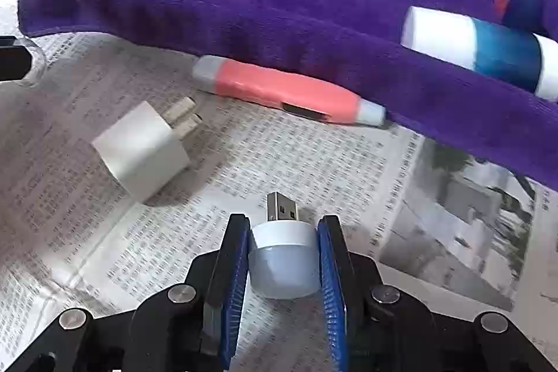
**Question:** In the image, which direction should the white charger plug at (x=143, y=155) be nudged to increase its distance from the newspaper at (x=452, y=204), right or left?
**Answer:** Left.

**Question:** Would sliding the white charger plug at (x=143, y=155) a little rightward in the image bring it nearer to the small white USB lamp at (x=281, y=260)?
**Answer:** Yes.

**Question:** If you swept your eyes up from the bottom edge of the picture, which of the small white USB lamp at (x=281, y=260) or the pink tube at (x=277, y=93) would you come to first?
**Answer:** The small white USB lamp.

**Question:** If the pink tube at (x=277, y=93) and the small white USB lamp at (x=281, y=260) were slid sideways until both sat on one line of sight from the camera, which would be hidden behind the other, the pink tube at (x=277, y=93) or the small white USB lamp at (x=281, y=260)?
**Answer:** The pink tube.

**Question:** Starting at the newspaper at (x=452, y=204) in the picture, which horizontal direction leads toward the pink tube at (x=277, y=93), right or left?
**Answer:** Left.

**Question:** Cropping away the upper part of the picture bit by bit, which of the small white USB lamp at (x=281, y=260) or the pink tube at (x=277, y=93) is the last to remain?
**Answer:** The small white USB lamp.

